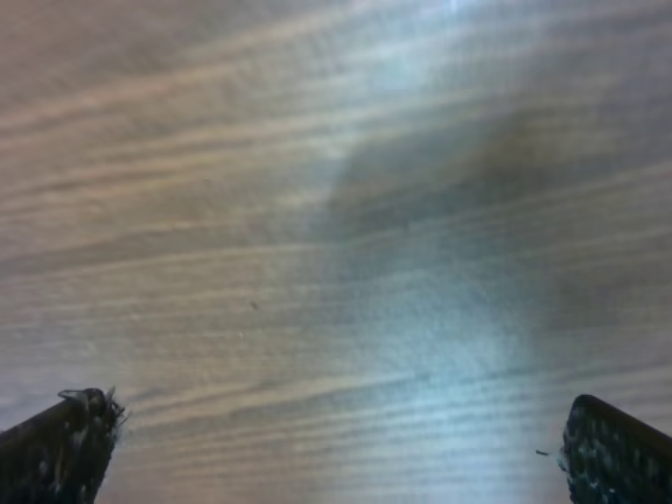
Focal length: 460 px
Query: Roughly how far is the spot at pixel [318, 175] from the spot at pixel [402, 305] in the actual scene?
Result: 6.9 cm
Query: Is the spot at pixel [402, 305] nearer to the camera than the spot at pixel [147, 269], or the other way round?
Result: the spot at pixel [402, 305]
Query: What's the depth to the spot at pixel [639, 142]?
Result: 15.9 cm
Query: I'm trying to tell which is farther from the camera, the spot at pixel [220, 303] or the spot at pixel [318, 175].
Result: the spot at pixel [220, 303]
Query: Depth to the spot at pixel [322, 191], please.
Result: 19.7 cm
Query: What distance is there between the spot at pixel [220, 303] and the spot at pixel [510, 101]?
Result: 16.2 cm
